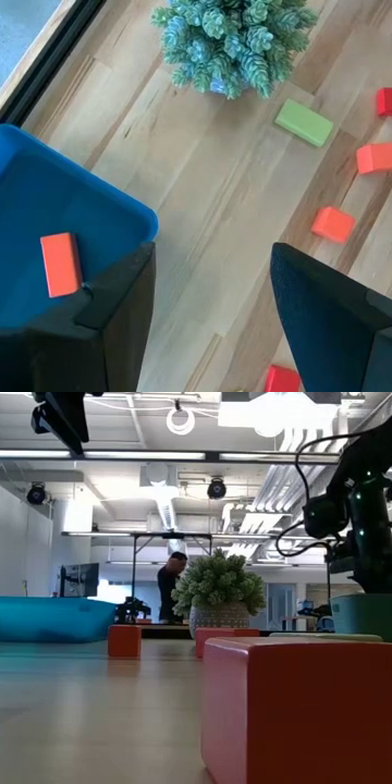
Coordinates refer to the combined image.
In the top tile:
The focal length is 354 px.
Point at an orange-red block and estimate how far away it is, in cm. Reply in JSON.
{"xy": [60, 263], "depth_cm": 35.4}
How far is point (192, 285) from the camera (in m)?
0.39
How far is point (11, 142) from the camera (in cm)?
36.2
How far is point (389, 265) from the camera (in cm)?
40.5
